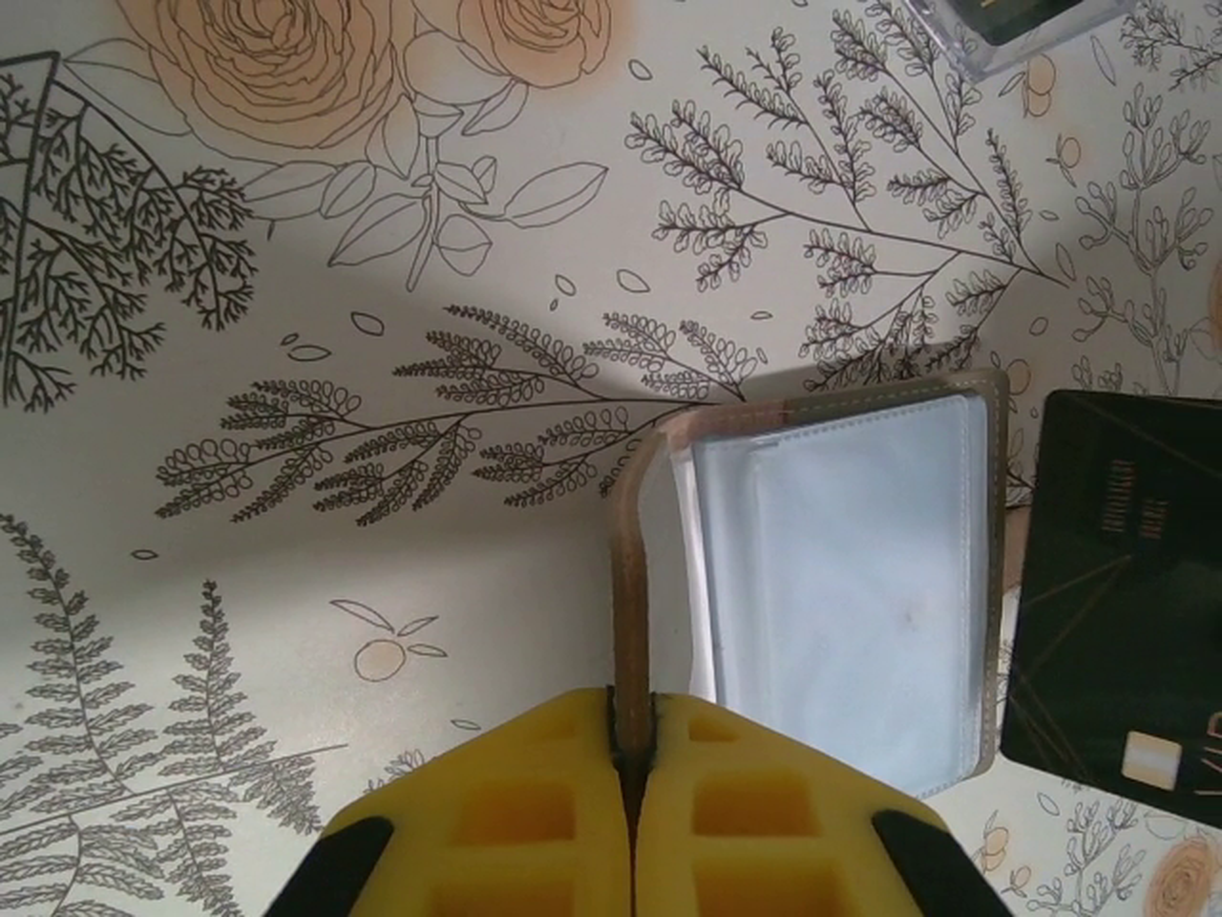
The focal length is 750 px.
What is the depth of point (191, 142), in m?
0.107
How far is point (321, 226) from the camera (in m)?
0.116
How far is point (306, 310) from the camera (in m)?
0.117
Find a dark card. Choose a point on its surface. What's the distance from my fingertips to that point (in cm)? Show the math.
Where the fingertips would meet: at (631, 732), depth ≈ 9.4 cm
Dark card: at (1117, 574), depth ≈ 14.8 cm
Ahead = object depth - fingertip depth = 14.8 - 9.4 = 5.4 cm
Right of the fingertips ≈ 9.9 cm
Down from the fingertips ≈ -1.1 cm
Distance = sqrt(ahead^2 + right^2 + down^2) = sqrt(5.4^2 + 9.9^2 + (-1.1)^2) = 11.3 cm
